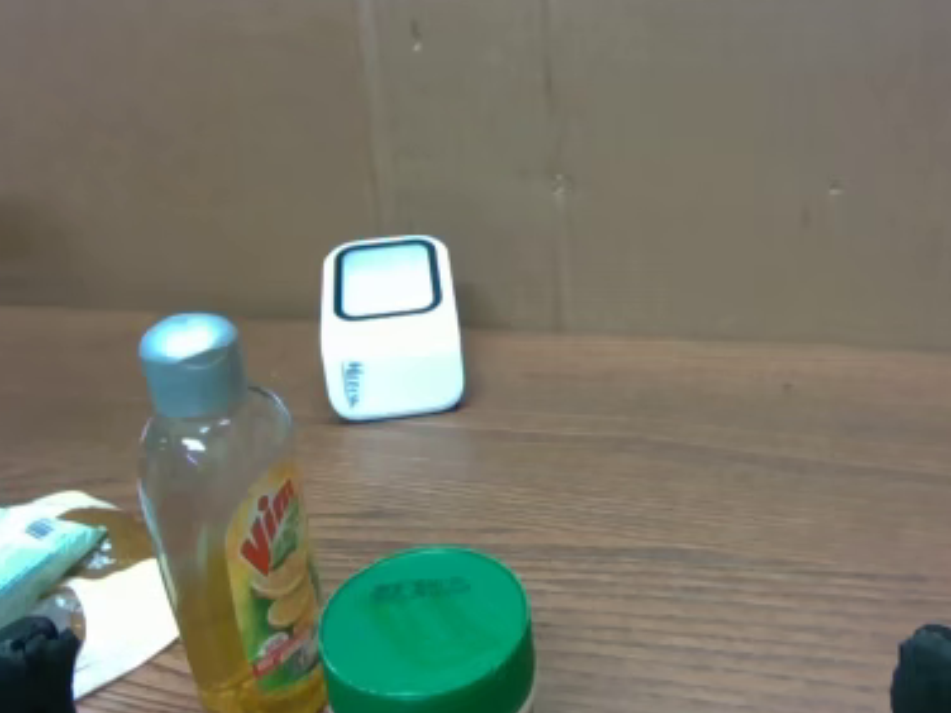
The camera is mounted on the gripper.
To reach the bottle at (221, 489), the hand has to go left.
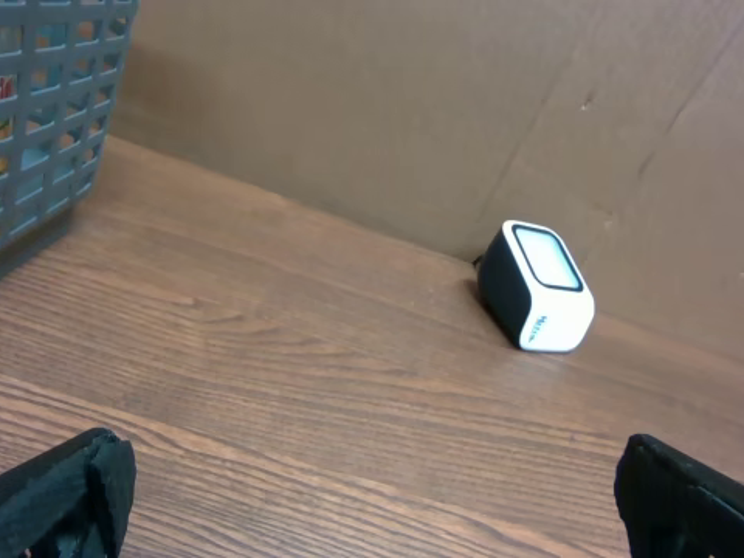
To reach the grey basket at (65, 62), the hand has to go left.
